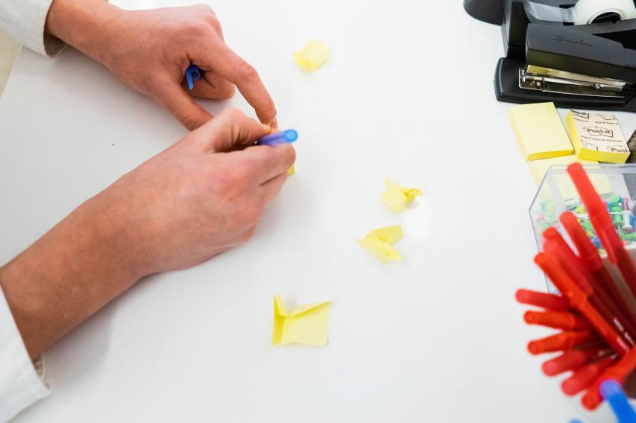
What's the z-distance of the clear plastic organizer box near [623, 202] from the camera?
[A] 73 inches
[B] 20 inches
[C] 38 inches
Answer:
[B] 20 inches
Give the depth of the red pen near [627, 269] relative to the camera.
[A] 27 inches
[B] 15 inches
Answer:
[B] 15 inches
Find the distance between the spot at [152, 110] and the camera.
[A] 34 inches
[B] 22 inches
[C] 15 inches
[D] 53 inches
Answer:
[B] 22 inches
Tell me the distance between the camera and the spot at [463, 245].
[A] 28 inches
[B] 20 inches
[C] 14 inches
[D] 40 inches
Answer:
[B] 20 inches
